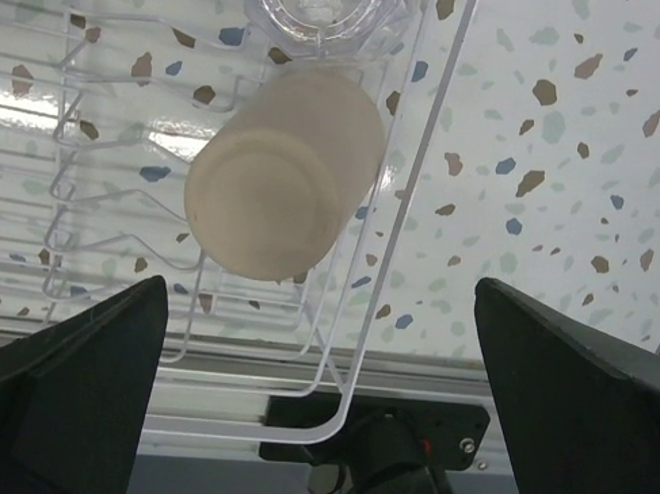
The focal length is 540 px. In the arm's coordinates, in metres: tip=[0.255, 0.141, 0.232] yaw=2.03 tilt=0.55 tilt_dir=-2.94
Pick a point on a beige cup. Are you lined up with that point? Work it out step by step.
Beige cup: at (277, 186)
Where the gripper would land: (300, 229)
Error right in the picture ≈ -0.008 m
Error up in the picture ≈ 0.016 m
Picture right, in the arm's axes = (cos(yaw), sin(yaw)) = (cos(2.03), sin(2.03)) = (-0.443, 0.896)
Picture up, in the arm's axes = (-sin(yaw), cos(yaw)) = (-0.896, -0.443)
Move = error right * picture right + error up * picture up = -0.008 * (-0.443, 0.896) + 0.016 * (-0.896, -0.443) = (-0.011, -0.014) m
New position = tip + move = (0.255, 0.141) + (-0.011, -0.014) = (0.244, 0.127) m
Length of the move = sqrt((-0.011)^2 + (-0.014)^2) = 0.018 m
Lined up (within 0.02 m)? 0.018 < 0.02, so yes
